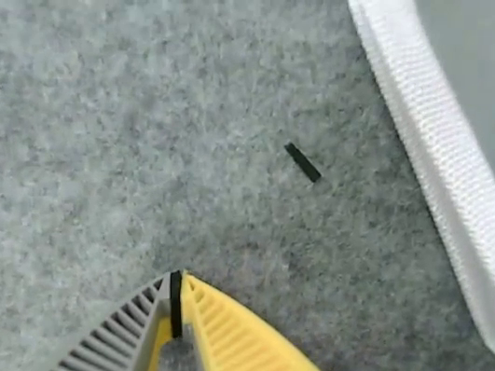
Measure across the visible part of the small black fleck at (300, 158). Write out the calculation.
True size ≈ 1.3 cm
Opposite edges: (287, 144), (318, 179)
Apparent size = √((318 − 287)² + (179 − 144)²) = 47 px
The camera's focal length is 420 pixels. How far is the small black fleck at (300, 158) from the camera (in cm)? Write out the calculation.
Depth = focal length × true size ÷ apparent size = 420 × 1.3 ÷ 47 = 11.6 cm
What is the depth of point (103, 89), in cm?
11.6
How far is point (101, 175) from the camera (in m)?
0.118
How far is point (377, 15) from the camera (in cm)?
9.5
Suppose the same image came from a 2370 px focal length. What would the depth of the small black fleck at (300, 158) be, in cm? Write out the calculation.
Depth = focal length × true size ÷ apparent size = 2370 × 1.3 ÷ 47 = 65.6 cm
